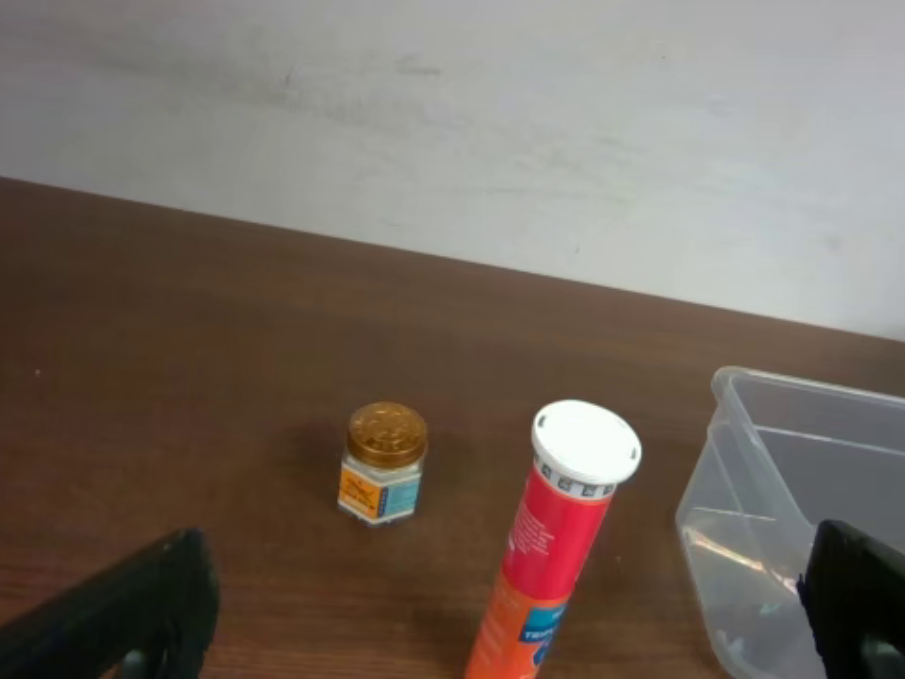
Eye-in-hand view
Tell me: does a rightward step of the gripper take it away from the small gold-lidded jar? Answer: Yes
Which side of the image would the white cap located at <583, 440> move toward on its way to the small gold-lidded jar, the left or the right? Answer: Left
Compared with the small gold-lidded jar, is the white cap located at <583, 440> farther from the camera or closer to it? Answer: Closer
